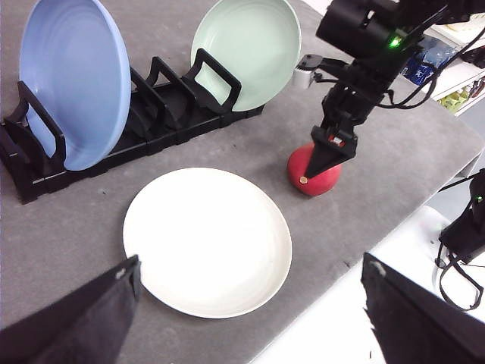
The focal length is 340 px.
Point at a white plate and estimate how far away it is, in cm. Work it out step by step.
Location: (208, 239)
Endpoints: (169, 172), (247, 312)
Size in the image = √((247 − 169)² + (312 − 172)²) = 160 px
Real size ≈ 20.1 cm
Distance = focal length × real size / size in the image = 340 × 20.1 / 160 = 42.7 cm
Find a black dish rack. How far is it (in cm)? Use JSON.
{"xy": [163, 121], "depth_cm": 48.0}
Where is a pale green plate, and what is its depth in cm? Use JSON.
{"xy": [246, 50], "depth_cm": 59.9}
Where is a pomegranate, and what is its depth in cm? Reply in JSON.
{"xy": [323, 181], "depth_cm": 50.4}
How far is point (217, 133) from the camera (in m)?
0.572
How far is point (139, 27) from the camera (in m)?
0.703
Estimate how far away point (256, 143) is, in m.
0.585
